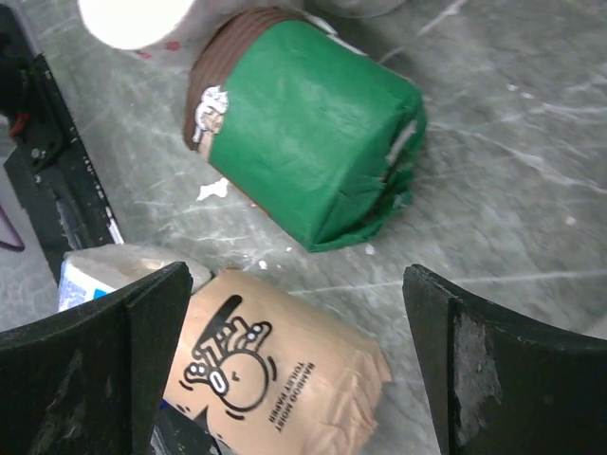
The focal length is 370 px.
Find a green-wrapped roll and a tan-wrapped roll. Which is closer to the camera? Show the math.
Green-wrapped roll: pixel (308, 125), depth ≈ 19.0 cm
Tan-wrapped roll: pixel (270, 372), depth ≈ 21.6 cm
Comparison: 19.0 < 21.6
Closer: green-wrapped roll
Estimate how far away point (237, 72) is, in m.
0.202
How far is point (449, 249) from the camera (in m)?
0.263
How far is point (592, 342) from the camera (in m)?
0.071
